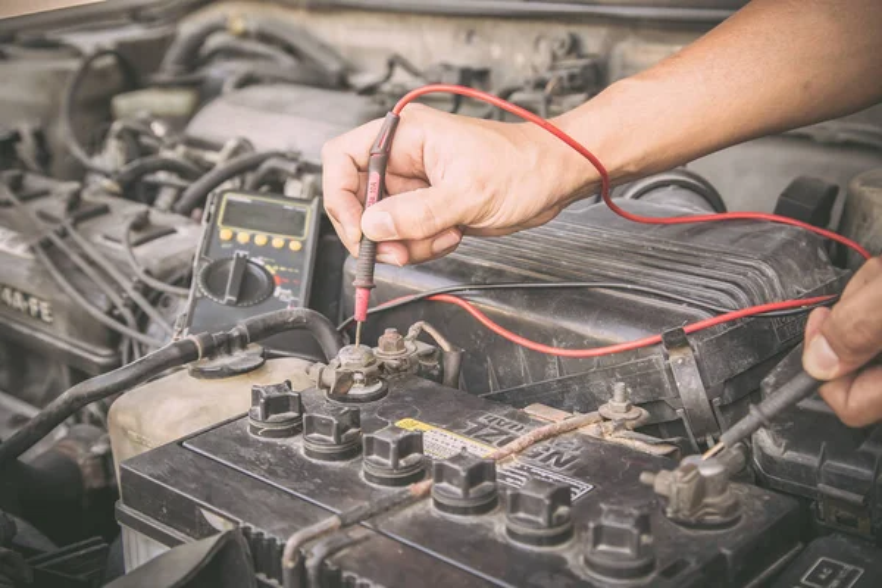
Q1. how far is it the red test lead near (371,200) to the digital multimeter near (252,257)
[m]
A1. 0.260 meters

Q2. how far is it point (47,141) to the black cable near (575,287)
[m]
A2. 0.904 meters

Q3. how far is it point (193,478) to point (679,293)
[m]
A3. 0.329 meters

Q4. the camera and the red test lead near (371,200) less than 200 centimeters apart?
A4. yes

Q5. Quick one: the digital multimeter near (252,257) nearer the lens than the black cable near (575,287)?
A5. no

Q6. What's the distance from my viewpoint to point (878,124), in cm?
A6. 130.6 centimeters

